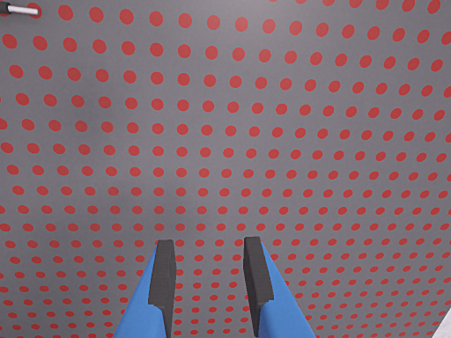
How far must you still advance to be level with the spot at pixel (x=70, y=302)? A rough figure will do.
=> About 0.12 m.
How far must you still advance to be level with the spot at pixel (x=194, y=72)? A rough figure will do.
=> About 0.14 m.
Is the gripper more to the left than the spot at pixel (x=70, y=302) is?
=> No.
